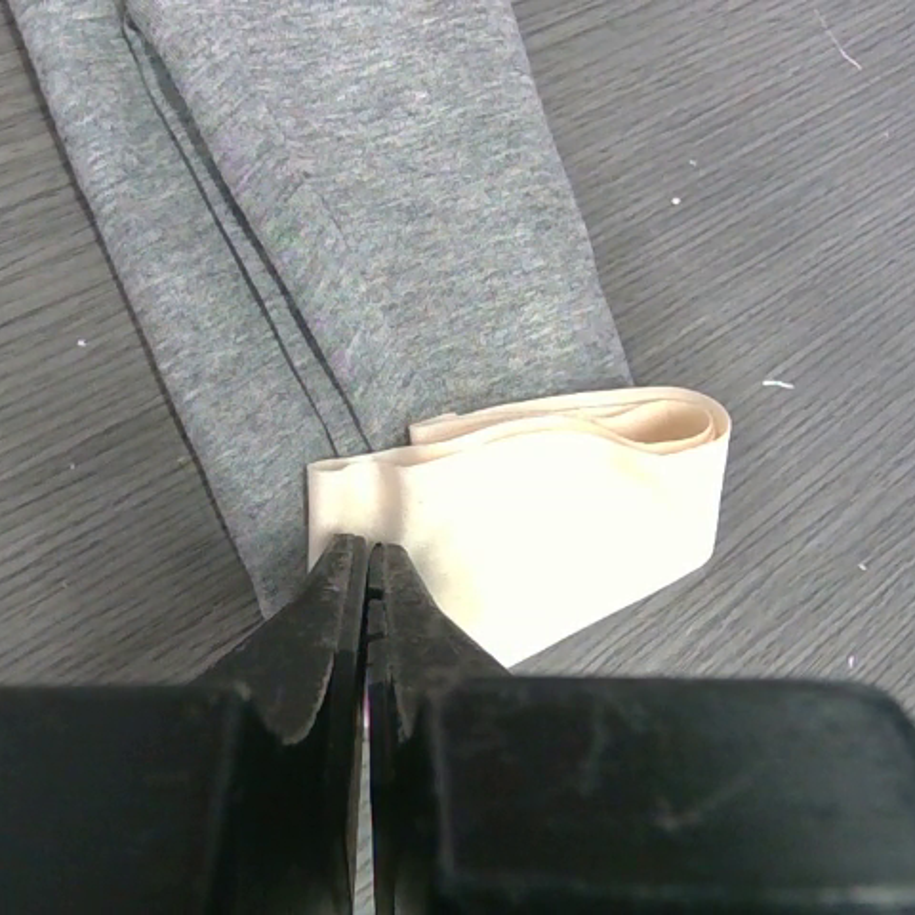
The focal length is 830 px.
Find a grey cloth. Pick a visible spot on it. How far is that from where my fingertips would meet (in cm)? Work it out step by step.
Where the fingertips would meet: at (363, 562), depth ~ 14.9 cm
Grey cloth: at (307, 138), depth ~ 14.4 cm
Forward = object depth - fingertip depth = 14.4 - 14.9 = -0.5 cm
Right of the fingertips ~ -1.0 cm
Down from the fingertips ~ -7.5 cm
Distance = sqrt(forward**2 + right**2 + down**2) = sqrt((-0.5)**2 + (-1.0)**2 + (-7.5)**2) = 7.6 cm
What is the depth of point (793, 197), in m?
0.206
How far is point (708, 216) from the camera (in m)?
0.195
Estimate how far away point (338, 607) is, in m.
0.109
